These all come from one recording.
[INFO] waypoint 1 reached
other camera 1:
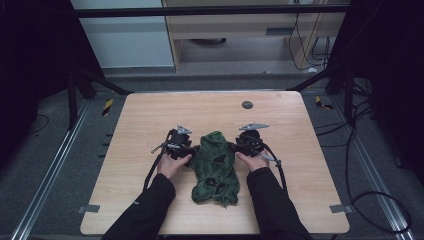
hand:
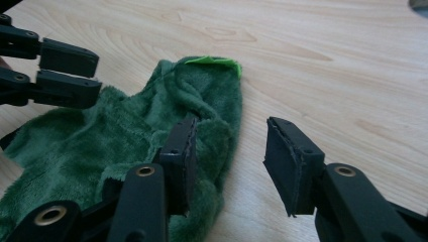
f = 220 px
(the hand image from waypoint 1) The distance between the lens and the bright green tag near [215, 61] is one hundred seventy millimetres.
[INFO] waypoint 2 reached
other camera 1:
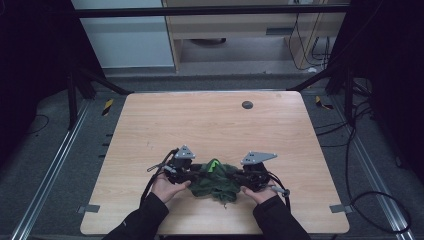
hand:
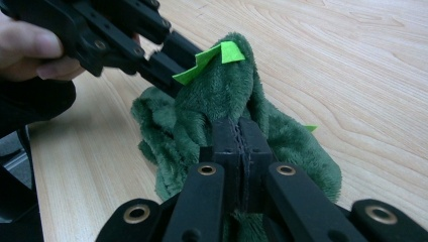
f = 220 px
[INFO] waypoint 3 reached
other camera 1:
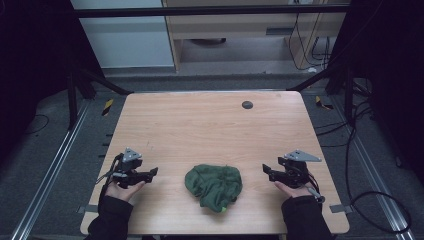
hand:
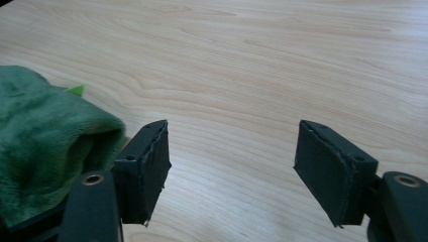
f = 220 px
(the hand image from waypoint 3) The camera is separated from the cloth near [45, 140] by one hundred forty-one millimetres.
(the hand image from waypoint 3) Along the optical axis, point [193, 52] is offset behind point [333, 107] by seventy-four millimetres.
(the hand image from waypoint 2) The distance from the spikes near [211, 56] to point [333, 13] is two hundred forty-five millimetres.
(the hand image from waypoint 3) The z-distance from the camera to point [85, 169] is one hundred sixty-eight millimetres.
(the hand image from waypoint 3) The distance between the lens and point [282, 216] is one hundred thirty-eight millimetres.
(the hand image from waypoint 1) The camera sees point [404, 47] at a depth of one hundred eighty-one millimetres.
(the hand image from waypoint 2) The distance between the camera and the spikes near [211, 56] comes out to one hundred twenty-nine millimetres.
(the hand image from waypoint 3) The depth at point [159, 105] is two hundred thirteen millimetres.
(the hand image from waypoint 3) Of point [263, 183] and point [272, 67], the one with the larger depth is point [272, 67].
